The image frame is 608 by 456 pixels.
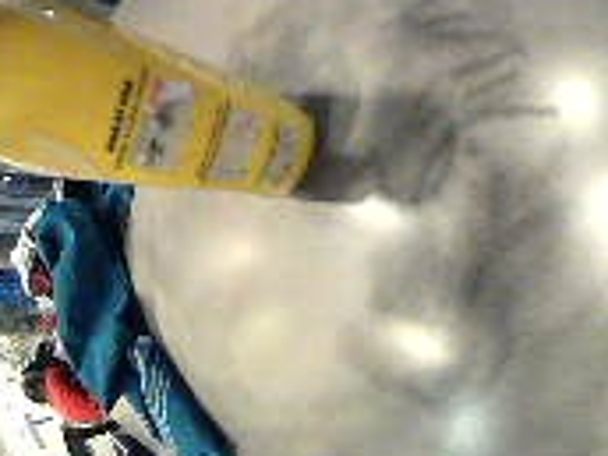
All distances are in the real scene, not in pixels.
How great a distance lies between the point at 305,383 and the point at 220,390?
0.305 ft

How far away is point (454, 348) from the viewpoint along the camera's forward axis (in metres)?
0.103

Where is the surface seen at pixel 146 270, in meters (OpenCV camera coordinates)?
(-0.162, 0.047, 0.258)

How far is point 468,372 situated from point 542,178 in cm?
9.0

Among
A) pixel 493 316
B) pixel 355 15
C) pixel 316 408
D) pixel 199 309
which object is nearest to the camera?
pixel 493 316

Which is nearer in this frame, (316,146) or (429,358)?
(429,358)

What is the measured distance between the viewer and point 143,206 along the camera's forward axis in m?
0.259

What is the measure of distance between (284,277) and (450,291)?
89mm

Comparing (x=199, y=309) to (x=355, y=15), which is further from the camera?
(x=199, y=309)

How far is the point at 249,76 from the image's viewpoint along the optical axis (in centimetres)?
16.5

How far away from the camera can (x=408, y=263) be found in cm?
11.4

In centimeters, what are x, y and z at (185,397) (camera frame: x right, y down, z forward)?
(-11.3, 16.0, 22.2)

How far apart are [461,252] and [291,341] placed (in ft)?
0.348

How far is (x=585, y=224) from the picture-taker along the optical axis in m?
0.069

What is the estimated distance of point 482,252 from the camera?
0.312 ft

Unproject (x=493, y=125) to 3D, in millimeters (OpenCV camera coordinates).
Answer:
(78, -41, 88)

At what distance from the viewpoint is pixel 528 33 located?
0.071m

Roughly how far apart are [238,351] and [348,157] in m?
0.151

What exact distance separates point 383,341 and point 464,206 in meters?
0.074

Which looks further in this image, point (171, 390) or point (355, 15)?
point (171, 390)

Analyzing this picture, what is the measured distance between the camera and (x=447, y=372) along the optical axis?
105mm

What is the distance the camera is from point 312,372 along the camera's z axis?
0.147 metres

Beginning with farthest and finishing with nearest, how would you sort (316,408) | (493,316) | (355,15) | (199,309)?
1. (199,309)
2. (316,408)
3. (355,15)
4. (493,316)
